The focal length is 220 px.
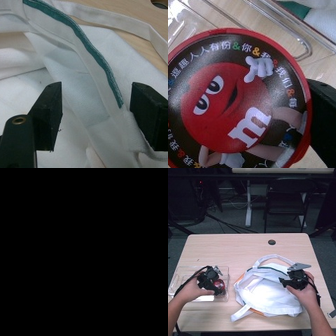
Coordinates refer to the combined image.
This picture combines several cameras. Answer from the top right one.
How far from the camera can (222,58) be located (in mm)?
74

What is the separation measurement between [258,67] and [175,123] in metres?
0.04

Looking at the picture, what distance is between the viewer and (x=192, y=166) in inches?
2.79

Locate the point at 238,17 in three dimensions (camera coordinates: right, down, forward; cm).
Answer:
(-1.1, -5.1, 16.8)

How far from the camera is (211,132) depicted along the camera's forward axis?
2.84 inches

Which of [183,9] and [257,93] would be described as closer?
[257,93]

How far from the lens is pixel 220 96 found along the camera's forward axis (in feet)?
0.24

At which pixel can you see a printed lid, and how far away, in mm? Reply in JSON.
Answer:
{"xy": [228, 108], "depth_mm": 73}

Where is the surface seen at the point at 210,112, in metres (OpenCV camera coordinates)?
(-0.015, 0.010, 0.072)

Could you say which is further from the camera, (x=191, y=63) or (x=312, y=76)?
(x=312, y=76)

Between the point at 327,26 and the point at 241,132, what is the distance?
0.387 feet

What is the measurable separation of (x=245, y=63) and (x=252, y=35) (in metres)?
0.01

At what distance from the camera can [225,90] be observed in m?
0.07

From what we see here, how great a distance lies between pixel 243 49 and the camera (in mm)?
76

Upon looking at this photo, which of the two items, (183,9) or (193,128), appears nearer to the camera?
(193,128)

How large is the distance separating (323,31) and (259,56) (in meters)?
0.10

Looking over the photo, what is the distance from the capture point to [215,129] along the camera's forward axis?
7.2cm

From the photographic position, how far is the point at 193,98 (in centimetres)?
7.2
